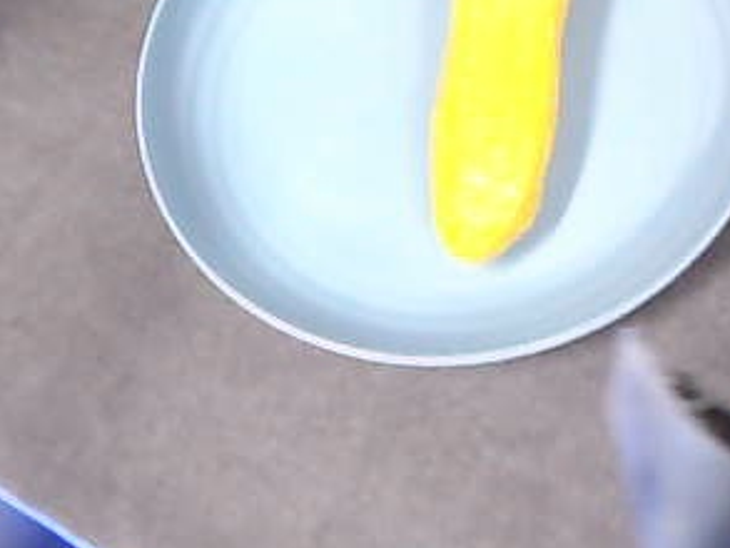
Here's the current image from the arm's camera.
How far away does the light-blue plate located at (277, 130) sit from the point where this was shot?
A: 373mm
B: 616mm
A
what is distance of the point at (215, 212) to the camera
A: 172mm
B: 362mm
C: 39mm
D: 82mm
B
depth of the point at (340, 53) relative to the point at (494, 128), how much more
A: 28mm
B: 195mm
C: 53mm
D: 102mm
C
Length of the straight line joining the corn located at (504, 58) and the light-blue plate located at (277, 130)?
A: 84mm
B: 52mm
A
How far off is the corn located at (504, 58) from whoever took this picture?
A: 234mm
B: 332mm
B
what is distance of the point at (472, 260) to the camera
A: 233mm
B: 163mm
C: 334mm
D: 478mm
C
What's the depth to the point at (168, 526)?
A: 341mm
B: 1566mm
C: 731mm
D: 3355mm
A
